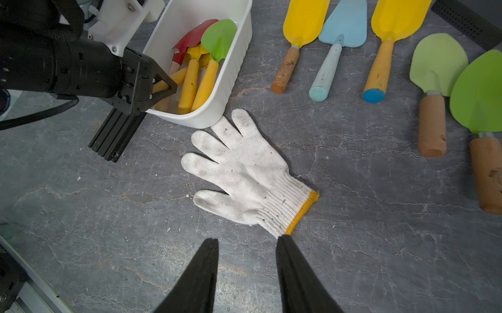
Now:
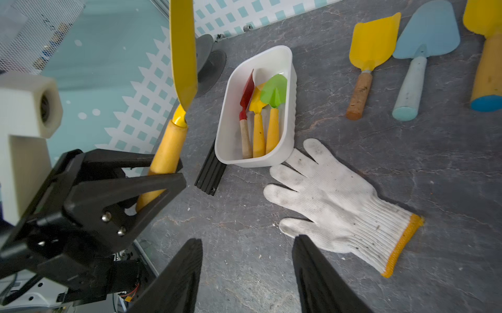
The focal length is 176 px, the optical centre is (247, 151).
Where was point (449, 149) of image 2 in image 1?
[343, 131]
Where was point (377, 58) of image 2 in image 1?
[306, 36]
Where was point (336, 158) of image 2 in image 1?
[260, 132]
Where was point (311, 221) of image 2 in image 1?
[227, 194]
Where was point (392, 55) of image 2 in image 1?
[318, 37]
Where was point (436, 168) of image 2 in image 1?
[332, 146]
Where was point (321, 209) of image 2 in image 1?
[238, 182]
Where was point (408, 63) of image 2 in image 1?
[328, 49]
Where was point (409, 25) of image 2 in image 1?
[334, 12]
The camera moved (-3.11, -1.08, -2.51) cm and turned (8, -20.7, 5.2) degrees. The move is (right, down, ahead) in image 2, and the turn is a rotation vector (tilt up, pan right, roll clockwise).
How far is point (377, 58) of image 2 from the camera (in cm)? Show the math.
Match in image 1: (306, 36)
Lens distortion: small, but non-square pixels can throw off triangulation
Estimated depth ≈ 30.7 cm
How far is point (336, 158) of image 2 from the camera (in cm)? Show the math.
Match in image 1: (260, 132)
Lens distortion: small
Without the rotation = (260, 132) rotated by (-8, 20.7, -5.2) degrees = (328, 152)
Shift in x = 328 − 336 = -8 px, too small to triangulate
Estimated depth ≈ 29.4 cm
